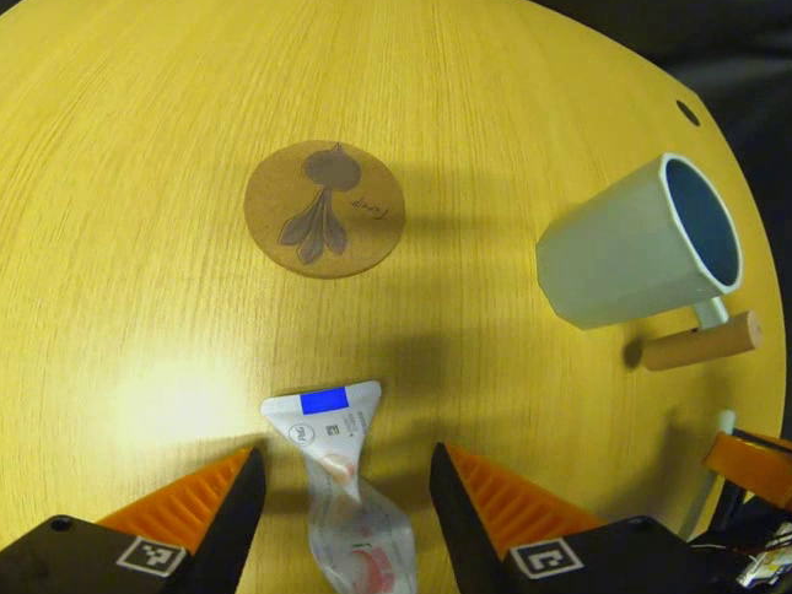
[request] If an object sitting exactly at the photo's centre swapped places with the cup, which way would that object move, left or right?
[reply] Right
[request] Which way should the wrist shift in the image, right or left, to go from hovering above the toothpaste to hovering above the cup?
[reply] Right
